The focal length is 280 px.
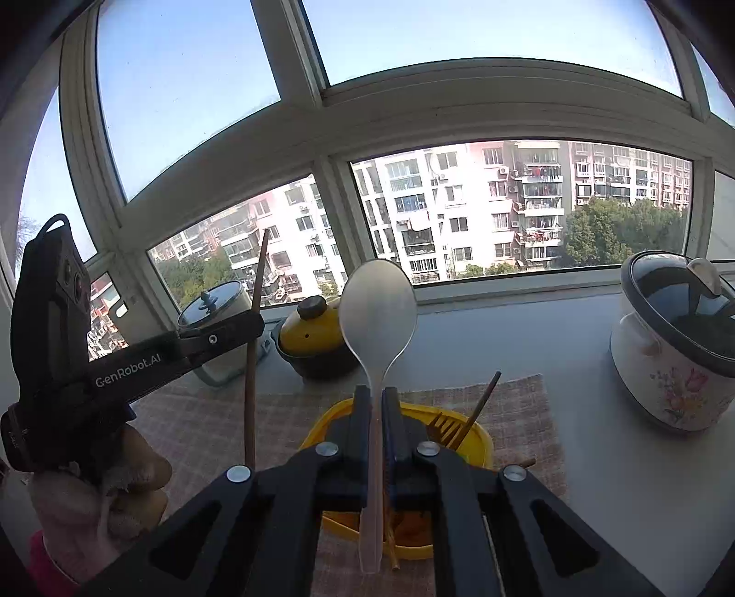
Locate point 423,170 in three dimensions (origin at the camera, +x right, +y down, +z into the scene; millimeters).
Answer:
(95, -269, 450)

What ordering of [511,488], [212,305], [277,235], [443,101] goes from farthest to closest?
1. [277,235]
2. [212,305]
3. [443,101]
4. [511,488]

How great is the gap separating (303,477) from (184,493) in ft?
1.481

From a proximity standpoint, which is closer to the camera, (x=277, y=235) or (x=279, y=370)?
(x=279, y=370)

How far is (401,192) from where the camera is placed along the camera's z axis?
48.5 cm

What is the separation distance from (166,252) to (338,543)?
2.751 ft

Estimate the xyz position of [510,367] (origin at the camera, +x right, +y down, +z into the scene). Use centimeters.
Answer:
(21.3, 7.2, 39.1)

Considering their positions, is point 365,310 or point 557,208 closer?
point 365,310

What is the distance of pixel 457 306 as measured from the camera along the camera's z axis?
55.0cm

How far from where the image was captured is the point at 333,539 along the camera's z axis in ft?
0.817

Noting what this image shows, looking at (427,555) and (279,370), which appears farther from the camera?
(279,370)

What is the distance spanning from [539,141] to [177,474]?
2.864ft

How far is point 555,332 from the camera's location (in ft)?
1.362

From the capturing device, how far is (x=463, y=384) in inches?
15.49

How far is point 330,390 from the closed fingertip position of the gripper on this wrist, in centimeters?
34.0

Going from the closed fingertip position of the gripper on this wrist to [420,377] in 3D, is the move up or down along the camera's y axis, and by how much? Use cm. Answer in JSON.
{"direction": "down", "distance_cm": 5.3}

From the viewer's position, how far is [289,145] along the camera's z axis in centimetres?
40.0

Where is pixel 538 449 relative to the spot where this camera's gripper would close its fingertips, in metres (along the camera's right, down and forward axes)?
(0.199, 0.119, 0.140)

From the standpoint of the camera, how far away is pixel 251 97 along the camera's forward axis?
367mm

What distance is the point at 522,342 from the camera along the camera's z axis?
422 millimetres

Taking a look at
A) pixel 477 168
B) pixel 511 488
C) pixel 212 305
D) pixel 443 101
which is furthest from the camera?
pixel 212 305

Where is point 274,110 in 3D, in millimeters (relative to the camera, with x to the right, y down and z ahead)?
(-165, -359, 367)

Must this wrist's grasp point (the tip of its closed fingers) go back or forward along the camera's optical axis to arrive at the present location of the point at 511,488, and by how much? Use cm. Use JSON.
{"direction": "back", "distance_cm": 6.9}

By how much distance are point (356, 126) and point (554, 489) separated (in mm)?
559

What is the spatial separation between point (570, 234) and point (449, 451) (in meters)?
0.584

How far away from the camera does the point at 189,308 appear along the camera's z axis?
0.545 meters

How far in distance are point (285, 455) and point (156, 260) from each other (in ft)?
2.435
